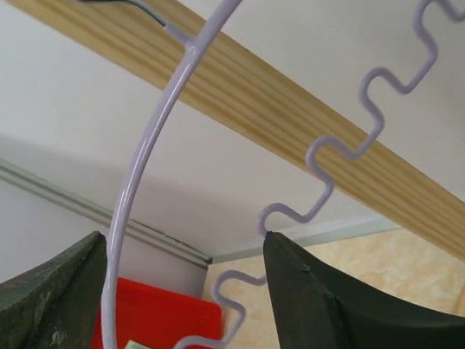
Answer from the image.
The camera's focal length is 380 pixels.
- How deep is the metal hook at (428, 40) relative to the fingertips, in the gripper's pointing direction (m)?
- Around 0.245 meters.
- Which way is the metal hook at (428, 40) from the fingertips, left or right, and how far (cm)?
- Right by 21.9 centimeters.
